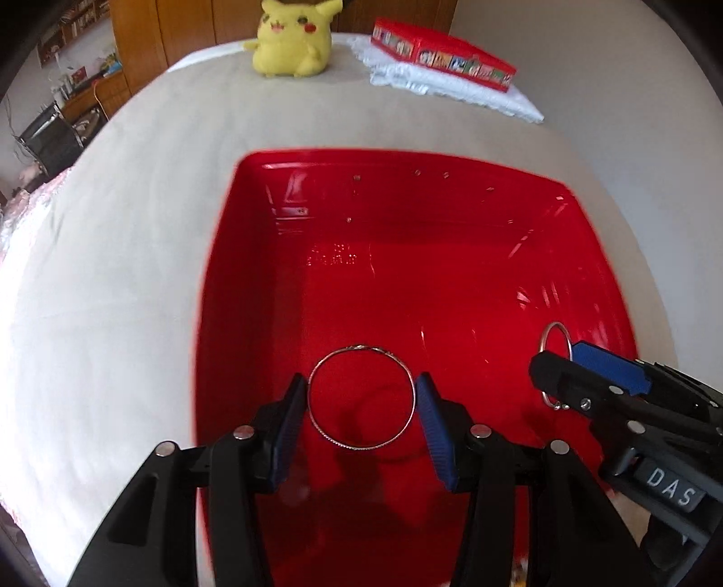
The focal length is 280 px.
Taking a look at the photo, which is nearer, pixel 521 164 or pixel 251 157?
pixel 251 157

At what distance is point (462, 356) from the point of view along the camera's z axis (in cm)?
17.3

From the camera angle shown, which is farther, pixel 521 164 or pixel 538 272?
pixel 521 164

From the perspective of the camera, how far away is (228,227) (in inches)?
4.98

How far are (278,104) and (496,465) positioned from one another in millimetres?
405

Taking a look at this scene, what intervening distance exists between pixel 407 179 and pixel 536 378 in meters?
0.145

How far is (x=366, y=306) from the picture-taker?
0.179m

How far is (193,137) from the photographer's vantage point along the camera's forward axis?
0.788ft

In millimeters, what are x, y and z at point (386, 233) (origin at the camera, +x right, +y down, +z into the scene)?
(19, -56, 203)

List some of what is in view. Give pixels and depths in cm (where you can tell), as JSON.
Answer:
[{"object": "beige cover", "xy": [135, 225], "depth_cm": 18.5}, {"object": "white folded cloth", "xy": [475, 94], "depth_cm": 34.0}, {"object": "thin silver bangle", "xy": [361, 350]}, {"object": "red lid", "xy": [445, 45]}, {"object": "shiny red tin box", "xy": [253, 190], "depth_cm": 15.4}, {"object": "yellow plush toy", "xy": [294, 35]}]

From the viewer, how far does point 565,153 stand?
0.345m

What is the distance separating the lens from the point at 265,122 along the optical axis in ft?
0.844

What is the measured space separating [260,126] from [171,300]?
22.1 centimetres

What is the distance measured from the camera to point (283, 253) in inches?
7.43

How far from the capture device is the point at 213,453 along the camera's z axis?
6.5 centimetres

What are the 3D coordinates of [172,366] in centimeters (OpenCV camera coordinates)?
(-12.4, 3.9, 14.8)

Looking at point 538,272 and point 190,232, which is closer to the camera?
point 190,232

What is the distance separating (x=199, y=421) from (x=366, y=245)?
0.514 feet
